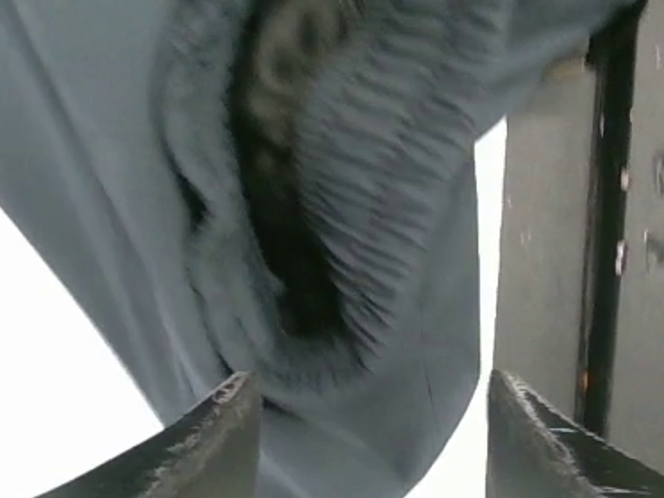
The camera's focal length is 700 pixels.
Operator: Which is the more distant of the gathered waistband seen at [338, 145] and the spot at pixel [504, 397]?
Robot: The gathered waistband seen at [338, 145].
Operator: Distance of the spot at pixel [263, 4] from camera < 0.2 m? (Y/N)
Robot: Y.
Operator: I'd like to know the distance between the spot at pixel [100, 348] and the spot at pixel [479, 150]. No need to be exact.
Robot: 0.15 m.
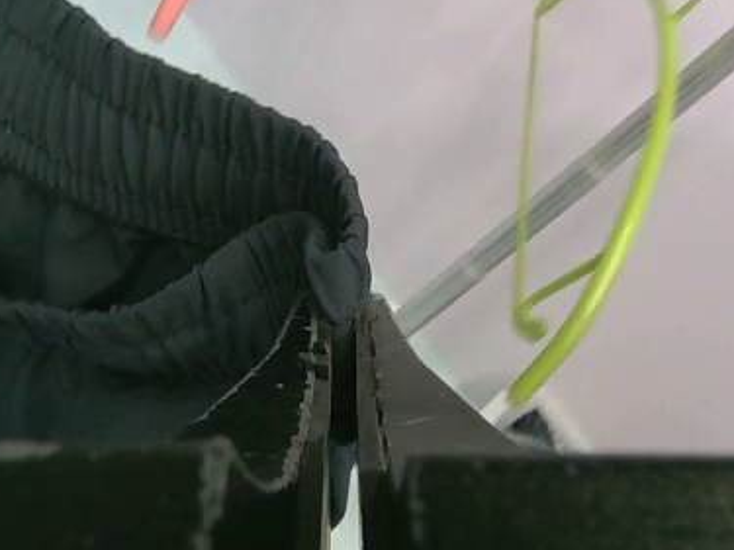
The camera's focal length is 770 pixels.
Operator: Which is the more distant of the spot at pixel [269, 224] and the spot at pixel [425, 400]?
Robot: The spot at pixel [269, 224].
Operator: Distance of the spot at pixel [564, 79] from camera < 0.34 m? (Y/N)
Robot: N.
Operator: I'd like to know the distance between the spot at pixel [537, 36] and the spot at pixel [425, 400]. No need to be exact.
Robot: 0.69 m.
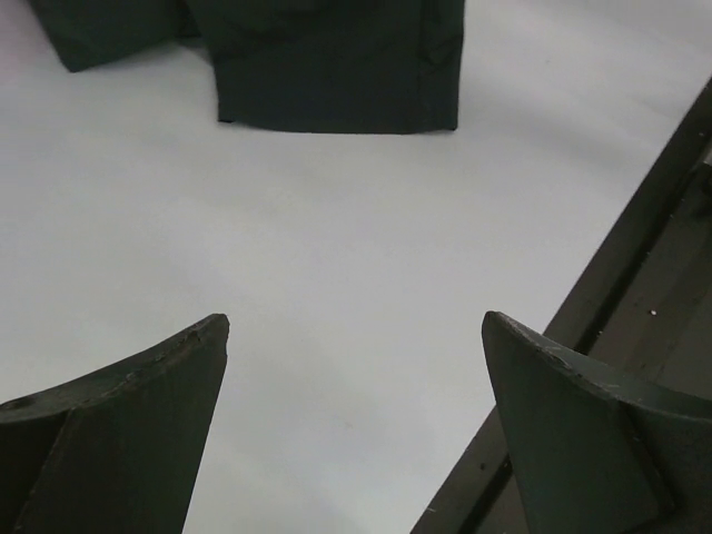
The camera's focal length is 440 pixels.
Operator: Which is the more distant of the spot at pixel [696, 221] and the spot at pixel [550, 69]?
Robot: The spot at pixel [550, 69].
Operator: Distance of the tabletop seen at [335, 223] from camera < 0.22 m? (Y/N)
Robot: N.
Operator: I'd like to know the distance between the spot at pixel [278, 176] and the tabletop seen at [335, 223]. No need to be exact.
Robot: 0.09 m.
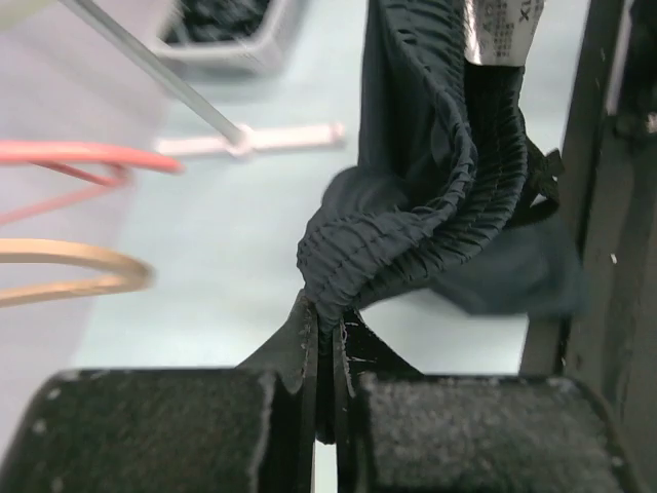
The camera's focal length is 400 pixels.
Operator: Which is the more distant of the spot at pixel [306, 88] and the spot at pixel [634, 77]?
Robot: The spot at pixel [306, 88].
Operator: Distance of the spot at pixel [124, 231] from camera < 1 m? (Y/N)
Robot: Y.
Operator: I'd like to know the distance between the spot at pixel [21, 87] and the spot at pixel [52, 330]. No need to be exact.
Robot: 0.38 m.
